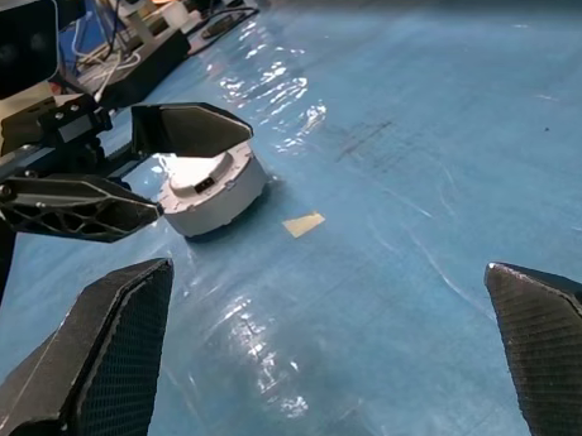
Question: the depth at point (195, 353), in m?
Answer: 0.303 m

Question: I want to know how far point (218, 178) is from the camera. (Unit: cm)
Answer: 37.3 cm

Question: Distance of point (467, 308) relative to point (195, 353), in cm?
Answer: 15.9 cm

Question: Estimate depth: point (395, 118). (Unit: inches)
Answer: 16.2 in

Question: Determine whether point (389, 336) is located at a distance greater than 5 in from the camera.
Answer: yes

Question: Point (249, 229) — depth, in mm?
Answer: 385 mm

